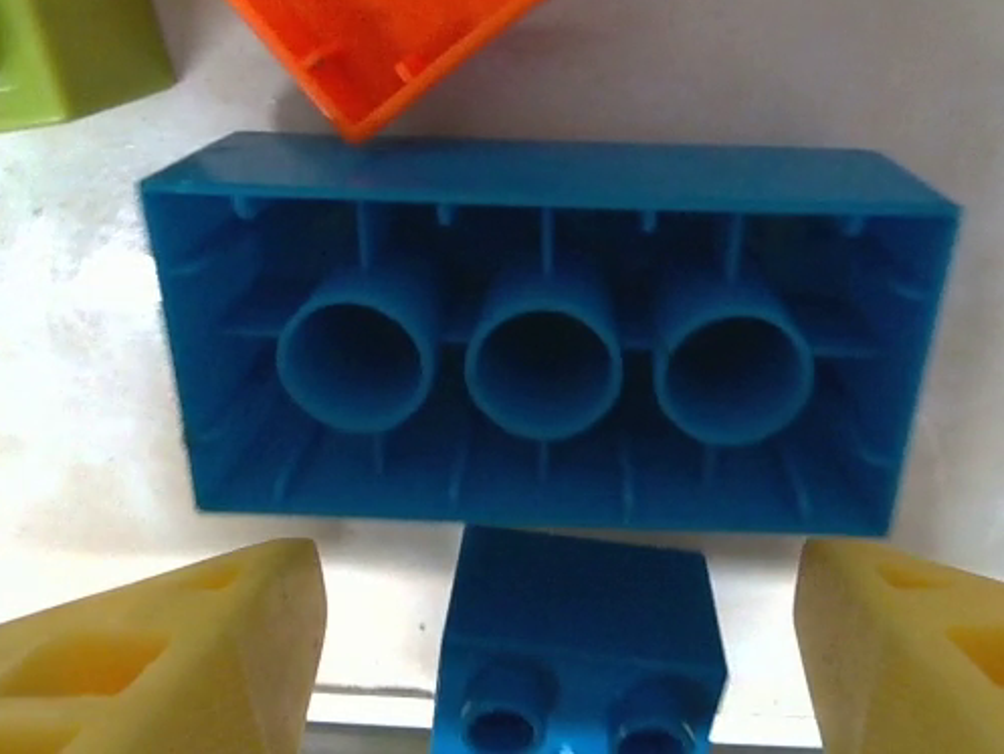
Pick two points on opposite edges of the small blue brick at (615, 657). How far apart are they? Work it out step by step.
True size ≈ 3.1 cm
Edges: (443, 639), (726, 669)
Apparent size = √((726 − 443)² + (669 − 639)²) = 285 px
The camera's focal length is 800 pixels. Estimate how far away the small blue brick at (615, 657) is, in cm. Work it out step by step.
Depth = focal length × true size / apparent size = 800 × 3.1 / 285 = 8.7 cm
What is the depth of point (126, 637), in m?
0.070
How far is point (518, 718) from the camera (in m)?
0.088
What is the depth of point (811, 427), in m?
0.081
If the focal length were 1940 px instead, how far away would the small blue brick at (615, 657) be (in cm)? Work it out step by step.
Depth = focal length × true size / apparent size = 1940 × 3.1 / 285 = 21.1 cm
